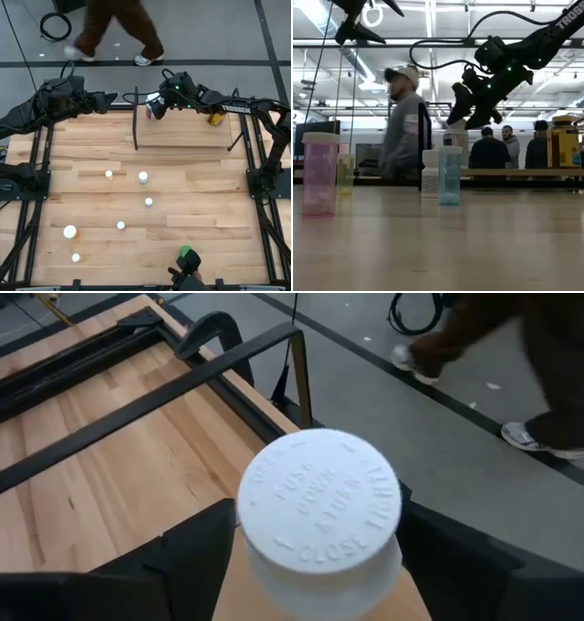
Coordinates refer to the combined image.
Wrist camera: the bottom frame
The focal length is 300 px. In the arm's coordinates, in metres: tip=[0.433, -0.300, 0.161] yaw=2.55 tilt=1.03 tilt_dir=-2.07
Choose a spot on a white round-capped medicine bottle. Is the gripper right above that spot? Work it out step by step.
White round-capped medicine bottle: at (319, 516)
Spot straight below the gripper: (317, 509)
Gap right in the image ≈ 0.001 m
Gap up in the image ≈ -0.012 m
Image right, in the arm's axes = (cos(yaw), sin(yaw)) = (cos(2.55), sin(2.55)) = (-0.830, 0.558)
Image up, in the arm's axes = (-sin(yaw), cos(yaw)) = (-0.558, -0.830)
Move = gap right × image right + gap up × image up = 0.001 × (-0.830, 0.558) + (-0.012) × (-0.558, -0.830) = (0.006, 0.011) m
New position = tip + move = (0.433, -0.300) + (0.006, 0.011) = (0.439, -0.289) m
Length of the move = √(0.006² + 0.011²) = 0.013 m
Lined up (within 0.02 m)? 0.013 < 0.02, so yes
